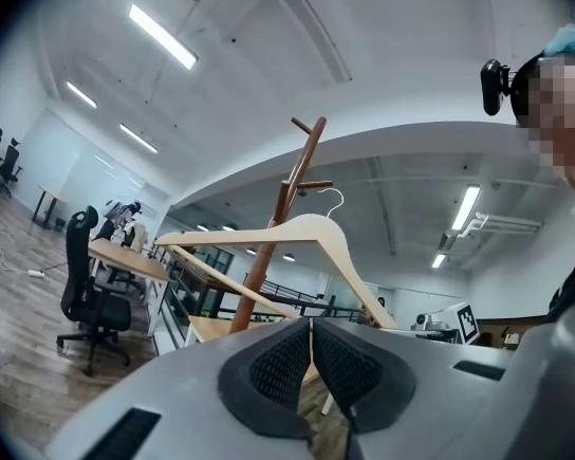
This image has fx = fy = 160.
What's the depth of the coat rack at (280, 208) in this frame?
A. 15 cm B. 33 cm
B
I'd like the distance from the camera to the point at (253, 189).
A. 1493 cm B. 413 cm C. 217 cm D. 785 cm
B
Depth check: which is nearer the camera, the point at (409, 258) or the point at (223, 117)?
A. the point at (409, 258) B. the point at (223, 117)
B
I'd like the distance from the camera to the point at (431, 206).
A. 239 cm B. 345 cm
A
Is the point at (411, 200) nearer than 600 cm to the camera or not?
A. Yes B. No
A
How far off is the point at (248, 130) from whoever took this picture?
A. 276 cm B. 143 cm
A
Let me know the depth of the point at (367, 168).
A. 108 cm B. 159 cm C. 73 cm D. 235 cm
D
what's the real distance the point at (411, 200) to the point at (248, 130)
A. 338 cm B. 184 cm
A
